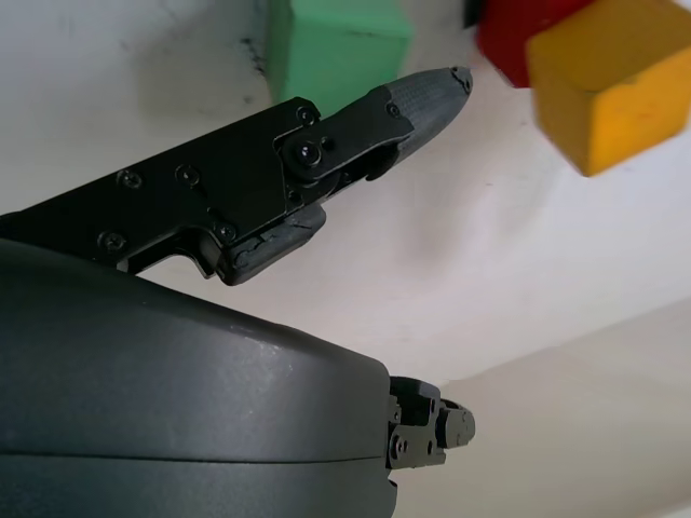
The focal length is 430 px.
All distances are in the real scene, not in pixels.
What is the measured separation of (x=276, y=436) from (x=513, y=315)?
53.9cm

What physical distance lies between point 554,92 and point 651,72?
3.6cm

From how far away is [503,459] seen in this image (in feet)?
2.01

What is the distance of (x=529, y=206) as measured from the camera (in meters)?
0.37

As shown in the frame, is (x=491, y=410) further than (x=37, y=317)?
Yes

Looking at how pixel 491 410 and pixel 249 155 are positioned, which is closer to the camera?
pixel 249 155

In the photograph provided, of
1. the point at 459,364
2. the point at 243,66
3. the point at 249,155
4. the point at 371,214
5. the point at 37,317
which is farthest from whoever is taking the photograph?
the point at 459,364

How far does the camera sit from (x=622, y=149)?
179mm

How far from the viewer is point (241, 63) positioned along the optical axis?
0.20 meters

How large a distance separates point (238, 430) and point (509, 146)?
0.958 ft

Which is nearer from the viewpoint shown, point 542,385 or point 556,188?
point 556,188

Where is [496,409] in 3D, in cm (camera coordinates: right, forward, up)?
(22.2, 66.3, -23.4)

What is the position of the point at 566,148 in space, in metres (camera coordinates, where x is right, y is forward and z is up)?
(0.097, 0.194, 0.051)

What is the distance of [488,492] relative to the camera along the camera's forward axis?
0.59 metres

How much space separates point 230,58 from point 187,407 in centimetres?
18.9

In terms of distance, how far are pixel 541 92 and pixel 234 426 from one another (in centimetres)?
19.0

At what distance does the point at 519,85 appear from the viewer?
20.4 centimetres

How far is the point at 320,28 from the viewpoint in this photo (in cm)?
15.0

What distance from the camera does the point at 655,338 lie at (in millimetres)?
709

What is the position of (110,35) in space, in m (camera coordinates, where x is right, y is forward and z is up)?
(-0.105, 0.181, 0.097)

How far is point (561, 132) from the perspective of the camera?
0.19m

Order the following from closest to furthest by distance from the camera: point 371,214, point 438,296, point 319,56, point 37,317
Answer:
1. point 37,317
2. point 319,56
3. point 371,214
4. point 438,296

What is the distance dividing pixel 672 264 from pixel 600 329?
7.62 inches
